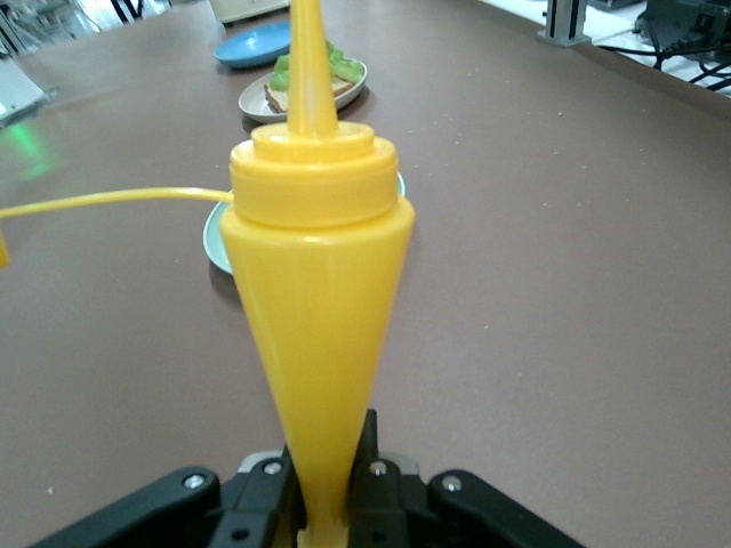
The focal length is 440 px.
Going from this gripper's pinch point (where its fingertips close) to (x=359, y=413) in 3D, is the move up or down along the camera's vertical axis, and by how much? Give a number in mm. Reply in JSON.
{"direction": "up", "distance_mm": 27}

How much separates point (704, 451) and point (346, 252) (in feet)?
0.85

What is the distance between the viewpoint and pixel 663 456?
23.4cm

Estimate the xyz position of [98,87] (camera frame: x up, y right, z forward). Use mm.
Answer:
(417, -595, 966)

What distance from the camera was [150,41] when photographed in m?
1.20

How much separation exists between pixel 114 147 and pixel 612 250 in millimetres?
716

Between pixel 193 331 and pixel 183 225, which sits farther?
pixel 183 225

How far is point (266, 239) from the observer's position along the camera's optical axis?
7.6 cm

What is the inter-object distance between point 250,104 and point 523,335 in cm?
55.8

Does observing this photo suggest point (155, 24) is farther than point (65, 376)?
Yes

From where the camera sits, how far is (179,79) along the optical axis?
35.18 inches

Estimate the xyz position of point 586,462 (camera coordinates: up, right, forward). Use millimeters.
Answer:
(-102, 119, 239)

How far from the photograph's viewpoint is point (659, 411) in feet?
0.82

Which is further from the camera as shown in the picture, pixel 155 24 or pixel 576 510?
pixel 155 24

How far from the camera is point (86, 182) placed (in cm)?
62.7

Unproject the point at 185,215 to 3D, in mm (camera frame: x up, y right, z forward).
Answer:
(71, -212, 510)

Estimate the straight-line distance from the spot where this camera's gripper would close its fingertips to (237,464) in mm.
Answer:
147

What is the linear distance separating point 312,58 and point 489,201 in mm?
365

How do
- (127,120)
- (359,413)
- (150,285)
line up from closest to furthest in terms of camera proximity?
(359,413) → (150,285) → (127,120)

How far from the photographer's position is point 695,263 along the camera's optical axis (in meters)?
0.32

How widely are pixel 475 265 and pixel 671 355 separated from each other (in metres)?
0.15

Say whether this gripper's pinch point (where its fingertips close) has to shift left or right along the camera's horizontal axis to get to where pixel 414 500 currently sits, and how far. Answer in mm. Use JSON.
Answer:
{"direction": "right", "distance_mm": 22}

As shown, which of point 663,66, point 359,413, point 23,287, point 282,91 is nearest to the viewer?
point 359,413

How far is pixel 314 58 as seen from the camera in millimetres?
78

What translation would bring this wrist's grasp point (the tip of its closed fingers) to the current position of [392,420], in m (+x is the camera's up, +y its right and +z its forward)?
(-0.032, 0.026, 0.115)

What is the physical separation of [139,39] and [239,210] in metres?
1.48

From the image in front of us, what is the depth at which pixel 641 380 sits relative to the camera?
0.874 ft
